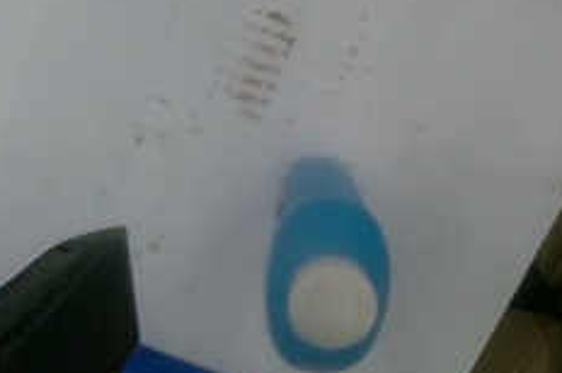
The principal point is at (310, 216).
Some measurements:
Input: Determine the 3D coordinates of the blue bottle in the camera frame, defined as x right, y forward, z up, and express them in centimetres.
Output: (0.8, 19.9, -1.4)
